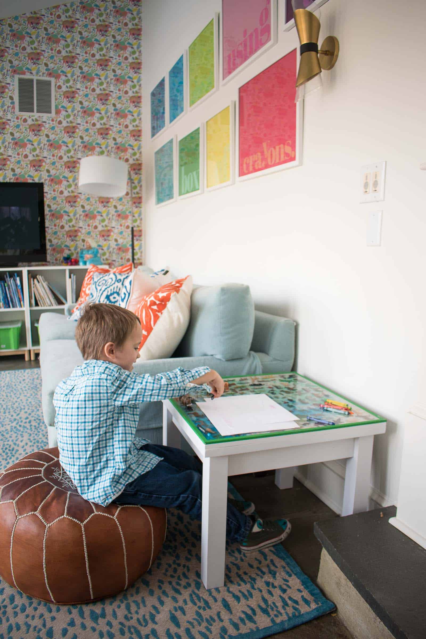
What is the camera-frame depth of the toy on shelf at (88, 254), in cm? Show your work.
Opposite edges: (87, 241), (87, 265)
Physical span across the line of sight ≈ 22.2 cm
Apparent span = 265 - 241 = 24 px
Focal length ≈ 450 px
Distance from the camera = focal length * physical span / apparent span = 450 * 22.2 / 24 = 416.2 cm
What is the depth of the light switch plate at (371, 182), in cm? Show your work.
Opposite edges: (374, 163), (372, 202)
Physical span across the line of sight ≈ 12.2 cm
Apparent span = sqrt((374 - 372)^2 + (202 - 163)^2) = 39 px
Distance from the camera = focal length * physical span / apparent span = 450 * 12.2 / 39 = 140.8 cm
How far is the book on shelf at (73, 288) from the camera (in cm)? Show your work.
Opposite edges: (73, 273), (73, 303)
Physical span across the line of sight ≈ 26.2 cm
Apparent span = 303 - 273 = 30 px
Distance from the camera = focal length * physical span / apparent span = 450 * 26.2 / 30 = 393.0 cm
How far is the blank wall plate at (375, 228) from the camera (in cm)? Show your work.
Opposite edges: (375, 211), (373, 246)
Physical span across the line of sight ≈ 11.2 cm
Apparent span = sqrt((375 - 373)^2 + (246 - 211)^2) = 35 px
Distance from the camera = focal length * physical span / apparent span = 450 * 11.2 / 35 = 144.0 cm
